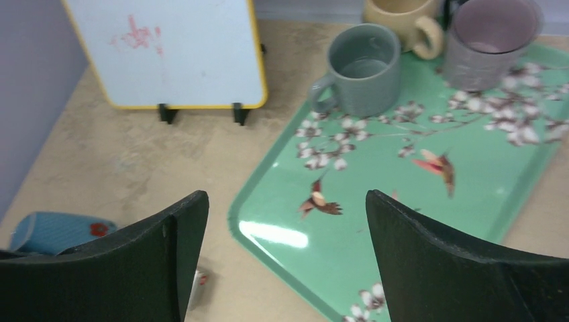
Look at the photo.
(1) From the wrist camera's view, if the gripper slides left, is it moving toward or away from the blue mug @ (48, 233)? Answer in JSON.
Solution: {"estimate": "toward"}
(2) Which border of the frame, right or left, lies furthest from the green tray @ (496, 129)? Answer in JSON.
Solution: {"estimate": "left"}
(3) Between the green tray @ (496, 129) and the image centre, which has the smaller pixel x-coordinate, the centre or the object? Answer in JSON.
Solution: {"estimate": "the centre"}
